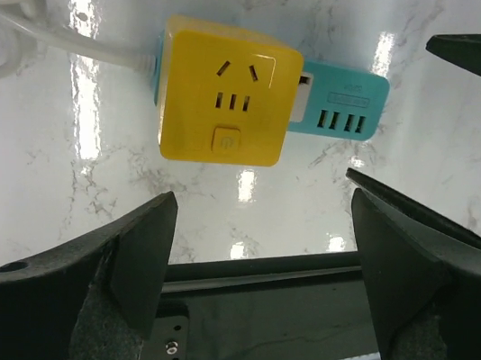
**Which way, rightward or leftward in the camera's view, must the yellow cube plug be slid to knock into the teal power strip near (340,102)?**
rightward

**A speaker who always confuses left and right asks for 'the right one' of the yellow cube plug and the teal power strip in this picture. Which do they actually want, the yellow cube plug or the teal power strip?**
the yellow cube plug

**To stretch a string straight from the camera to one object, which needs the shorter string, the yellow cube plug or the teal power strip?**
the yellow cube plug

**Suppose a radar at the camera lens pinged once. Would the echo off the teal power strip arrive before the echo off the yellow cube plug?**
no

